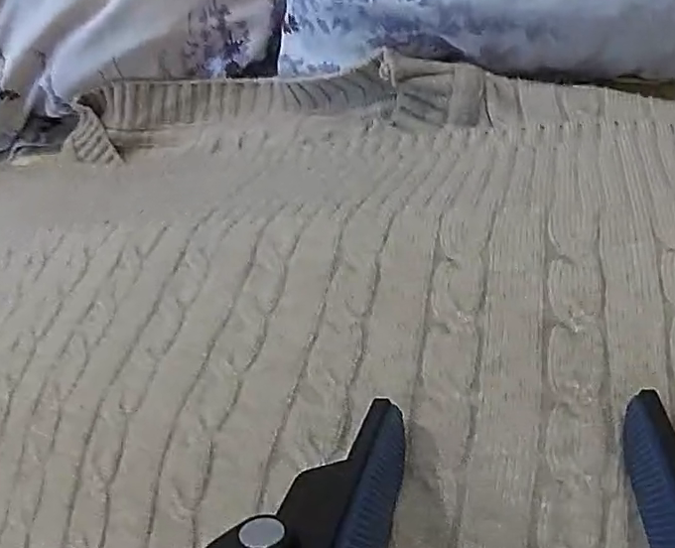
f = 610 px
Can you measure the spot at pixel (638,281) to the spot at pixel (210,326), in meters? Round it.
0.11 meters
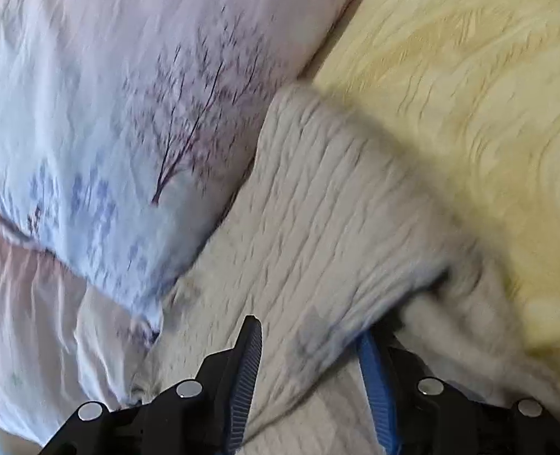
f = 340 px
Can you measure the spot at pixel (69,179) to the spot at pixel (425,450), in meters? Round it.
0.28 meters
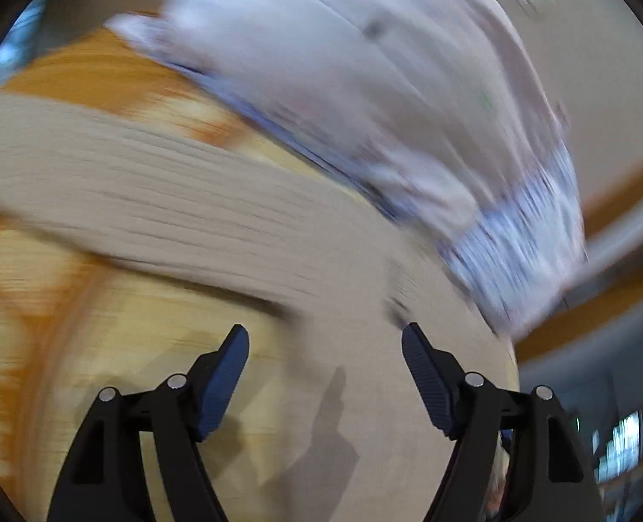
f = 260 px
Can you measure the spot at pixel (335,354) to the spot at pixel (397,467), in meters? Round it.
0.12 meters
